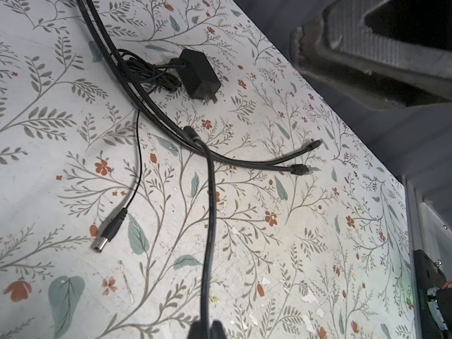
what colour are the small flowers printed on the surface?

They're orange-red.

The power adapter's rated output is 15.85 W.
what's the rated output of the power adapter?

It's rated at 15.85 W.

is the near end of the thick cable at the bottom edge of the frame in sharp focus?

No, it looks blurry there.

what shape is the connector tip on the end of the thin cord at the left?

cylindrical barrel

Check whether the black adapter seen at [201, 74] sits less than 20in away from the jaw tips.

Yes

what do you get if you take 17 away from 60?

You get 43.

